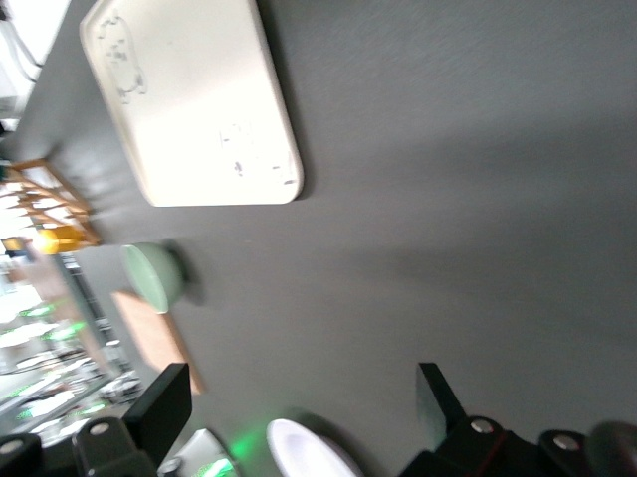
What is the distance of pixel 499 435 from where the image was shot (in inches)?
3.92

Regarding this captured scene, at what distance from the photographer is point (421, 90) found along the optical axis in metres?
0.245

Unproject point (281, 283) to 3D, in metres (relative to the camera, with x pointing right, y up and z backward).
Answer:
(-0.049, -0.052, -0.461)

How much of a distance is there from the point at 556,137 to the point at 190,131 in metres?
0.382

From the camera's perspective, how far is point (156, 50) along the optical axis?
0.433 meters

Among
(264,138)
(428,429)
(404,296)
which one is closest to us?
(428,429)

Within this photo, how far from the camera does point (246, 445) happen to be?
2.762ft

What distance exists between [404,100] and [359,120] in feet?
0.136

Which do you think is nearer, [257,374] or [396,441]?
[396,441]

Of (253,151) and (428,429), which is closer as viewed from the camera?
(428,429)

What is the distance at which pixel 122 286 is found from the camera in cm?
100.1

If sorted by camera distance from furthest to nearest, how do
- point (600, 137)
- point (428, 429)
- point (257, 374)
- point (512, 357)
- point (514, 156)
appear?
point (257, 374)
point (512, 357)
point (514, 156)
point (600, 137)
point (428, 429)

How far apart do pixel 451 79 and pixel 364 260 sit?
6.61 inches

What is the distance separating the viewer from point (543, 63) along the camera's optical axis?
19.5cm

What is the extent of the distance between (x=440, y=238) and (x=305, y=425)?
0.433 metres

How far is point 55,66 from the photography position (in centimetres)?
68.5

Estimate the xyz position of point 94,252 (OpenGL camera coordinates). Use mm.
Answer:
(-635, -36, -1066)

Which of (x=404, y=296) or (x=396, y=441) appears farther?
(x=396, y=441)

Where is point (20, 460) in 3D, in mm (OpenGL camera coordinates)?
(-73, -54, -93)

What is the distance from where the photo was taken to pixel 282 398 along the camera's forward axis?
1.981 feet

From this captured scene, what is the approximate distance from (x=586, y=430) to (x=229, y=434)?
2.693ft

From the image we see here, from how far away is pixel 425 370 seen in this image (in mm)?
138

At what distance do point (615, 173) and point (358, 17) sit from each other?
0.179 m
